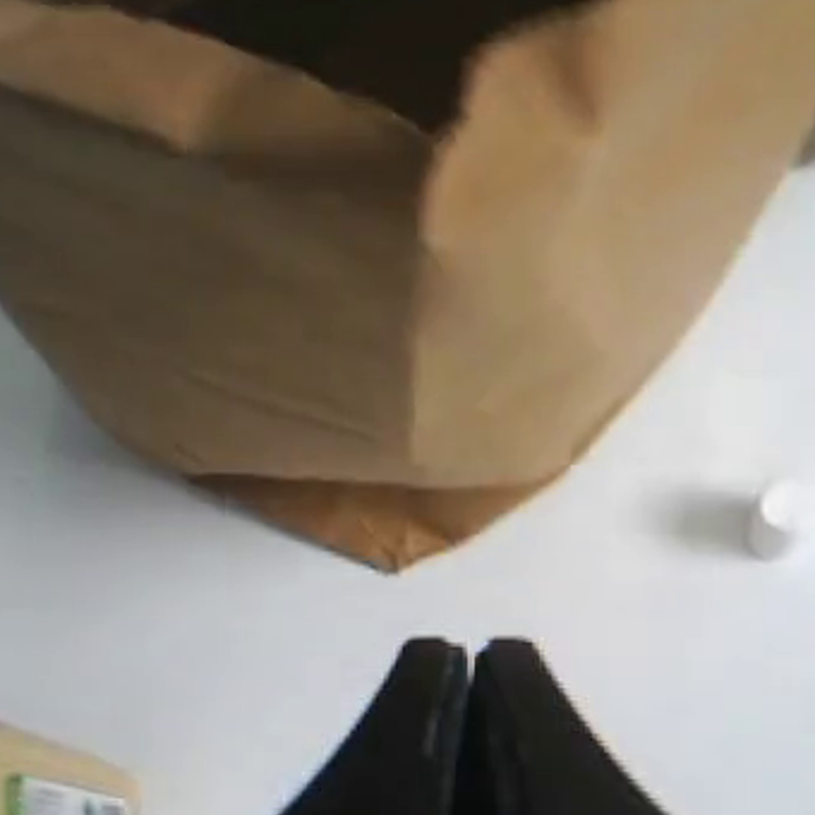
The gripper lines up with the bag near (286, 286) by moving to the left.
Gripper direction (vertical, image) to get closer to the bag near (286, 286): up.
